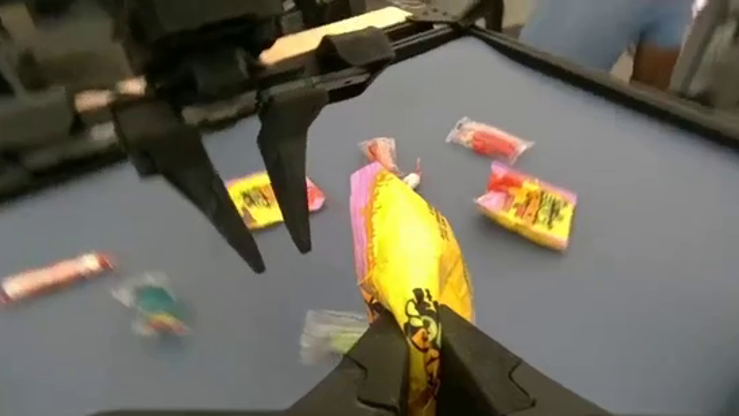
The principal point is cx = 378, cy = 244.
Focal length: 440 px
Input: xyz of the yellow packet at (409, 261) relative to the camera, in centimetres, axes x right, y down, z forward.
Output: [0.7, 0.4, 10.6]
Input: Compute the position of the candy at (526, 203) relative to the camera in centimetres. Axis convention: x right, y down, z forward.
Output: [11.4, -3.2, 34.2]
